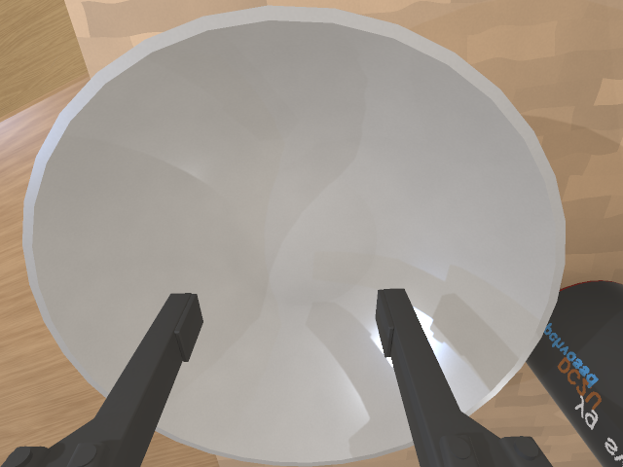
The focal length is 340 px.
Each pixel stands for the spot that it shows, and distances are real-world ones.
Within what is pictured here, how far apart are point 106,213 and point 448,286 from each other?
0.146m

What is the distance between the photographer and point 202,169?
0.467 feet

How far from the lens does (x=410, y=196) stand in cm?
14.7

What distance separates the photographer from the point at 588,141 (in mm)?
148

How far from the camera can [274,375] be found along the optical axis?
0.178 metres

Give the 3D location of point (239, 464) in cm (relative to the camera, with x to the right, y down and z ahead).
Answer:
(-5.3, 17.2, 25.0)

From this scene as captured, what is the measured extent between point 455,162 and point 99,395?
0.831 feet

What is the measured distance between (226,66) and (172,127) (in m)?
0.032

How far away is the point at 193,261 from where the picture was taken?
0.164 m

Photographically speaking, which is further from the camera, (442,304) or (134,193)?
(442,304)

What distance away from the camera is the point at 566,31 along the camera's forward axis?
130mm

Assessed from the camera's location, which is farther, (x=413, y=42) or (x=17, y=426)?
(x=17, y=426)

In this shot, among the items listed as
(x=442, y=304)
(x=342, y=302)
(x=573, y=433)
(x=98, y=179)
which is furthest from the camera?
(x=573, y=433)

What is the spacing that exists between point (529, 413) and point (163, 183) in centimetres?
26.4

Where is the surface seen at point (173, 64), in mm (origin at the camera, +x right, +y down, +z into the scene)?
(-38, -46, 92)

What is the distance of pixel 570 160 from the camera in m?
0.151

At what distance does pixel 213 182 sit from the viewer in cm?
14.9
